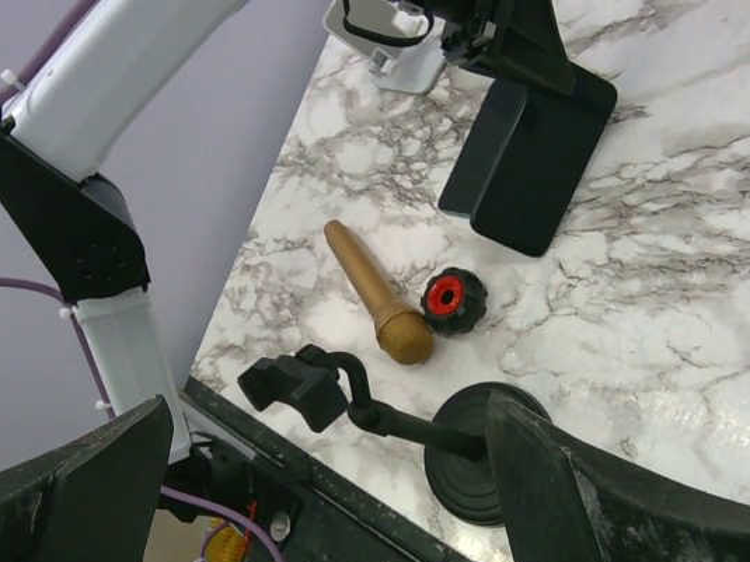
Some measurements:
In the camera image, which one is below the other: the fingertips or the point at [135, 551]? The point at [135, 551].
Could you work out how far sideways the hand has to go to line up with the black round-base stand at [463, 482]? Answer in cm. 9.5 centimetres to the right.
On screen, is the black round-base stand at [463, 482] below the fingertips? Yes.
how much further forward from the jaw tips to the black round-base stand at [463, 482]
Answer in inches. About 4.3 inches.
